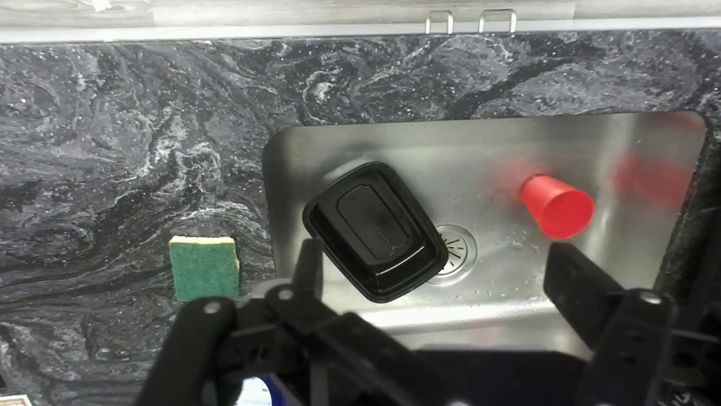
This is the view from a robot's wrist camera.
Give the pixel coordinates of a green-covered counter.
not visible
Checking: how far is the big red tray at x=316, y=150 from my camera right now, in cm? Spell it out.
not in this picture
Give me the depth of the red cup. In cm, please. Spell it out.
fifty-six centimetres
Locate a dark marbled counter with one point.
x=107, y=147
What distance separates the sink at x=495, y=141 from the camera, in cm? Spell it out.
sixty centimetres
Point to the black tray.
x=375, y=230
